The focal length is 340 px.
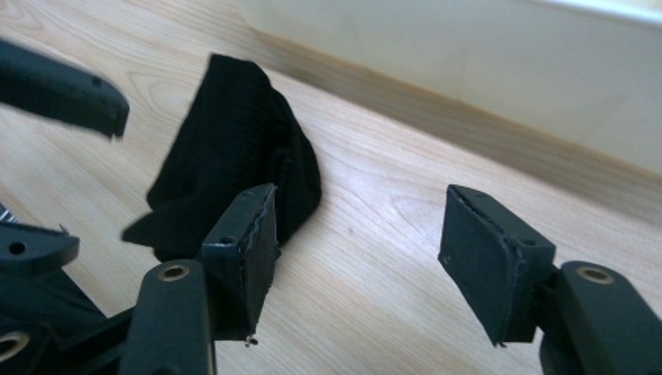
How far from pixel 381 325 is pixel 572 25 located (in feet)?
0.430

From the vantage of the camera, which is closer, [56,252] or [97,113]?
[56,252]

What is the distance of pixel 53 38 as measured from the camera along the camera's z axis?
305 millimetres

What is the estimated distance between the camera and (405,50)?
0.161 m

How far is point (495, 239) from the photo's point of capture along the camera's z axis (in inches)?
2.89

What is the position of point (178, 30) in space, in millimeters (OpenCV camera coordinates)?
(-118, -122, 263)

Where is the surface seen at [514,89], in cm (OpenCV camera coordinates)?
(7.8, -4.1, 14.3)

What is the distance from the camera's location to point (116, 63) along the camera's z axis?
0.880 feet

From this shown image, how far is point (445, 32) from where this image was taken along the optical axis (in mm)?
135

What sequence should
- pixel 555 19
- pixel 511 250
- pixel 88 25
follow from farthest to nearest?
pixel 88 25
pixel 555 19
pixel 511 250

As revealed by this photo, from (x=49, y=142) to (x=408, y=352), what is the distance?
0.938ft

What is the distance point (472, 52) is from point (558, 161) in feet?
0.225

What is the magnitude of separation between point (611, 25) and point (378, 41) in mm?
93

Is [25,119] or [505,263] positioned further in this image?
[25,119]

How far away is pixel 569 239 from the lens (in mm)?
145

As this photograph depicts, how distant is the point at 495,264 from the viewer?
0.074m

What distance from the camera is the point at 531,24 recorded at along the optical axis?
0.362 feet
